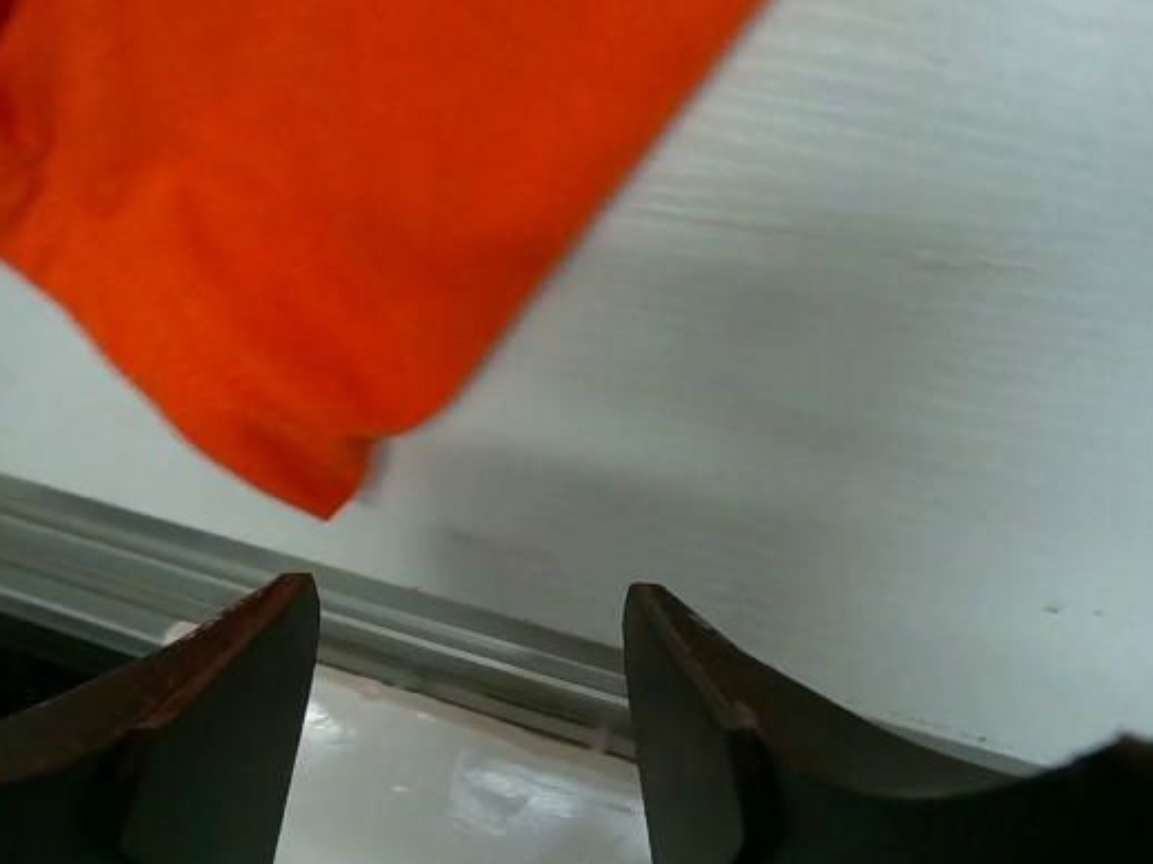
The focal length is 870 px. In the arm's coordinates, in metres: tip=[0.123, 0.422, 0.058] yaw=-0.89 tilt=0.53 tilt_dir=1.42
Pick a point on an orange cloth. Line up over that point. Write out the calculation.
Orange cloth: at (292, 181)
Spot straight below the gripper: (546, 506)
Offset right in the image ≈ -0.048 m
Offset up in the image ≈ 0.063 m
Image right, in the arm's axes = (cos(yaw), sin(yaw)) = (cos(-0.89), sin(-0.89)) = (0.629, -0.777)
Image up, in the arm's axes = (-sin(yaw), cos(yaw)) = (0.777, 0.629)
Move = offset right × image right + offset up × image up = -0.048 × (0.629, -0.777) + 0.063 × (0.777, 0.629) = (0.019, 0.077) m
Goal = tip + move = (0.123, 0.422) + (0.019, 0.077) = (0.142, 0.499) m
Distance to move = √(0.019² + 0.077²) = 0.079 m
Already lined up (within 0.02 m)? 0.079 ≥ 0.02, so no
